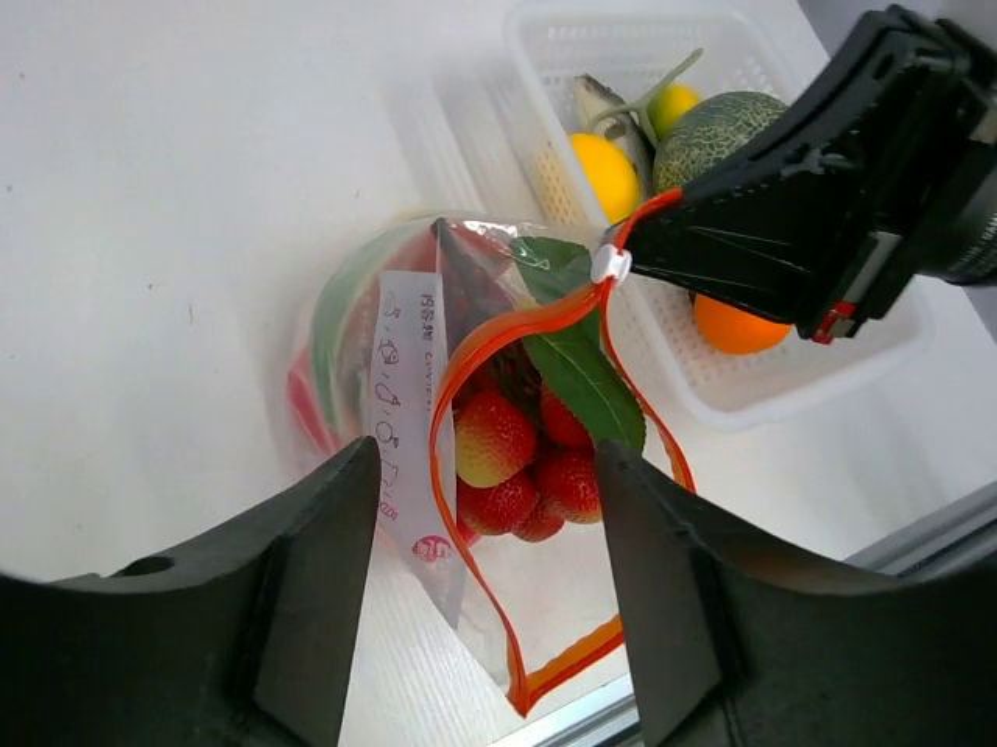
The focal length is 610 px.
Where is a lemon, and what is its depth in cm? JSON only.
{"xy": [676, 97], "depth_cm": 51.1}
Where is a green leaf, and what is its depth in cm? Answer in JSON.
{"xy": [580, 374], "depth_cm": 23.4}
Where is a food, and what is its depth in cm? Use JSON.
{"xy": [739, 333], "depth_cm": 46.8}
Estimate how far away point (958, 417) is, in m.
0.598
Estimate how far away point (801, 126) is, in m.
0.213
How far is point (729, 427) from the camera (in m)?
0.373
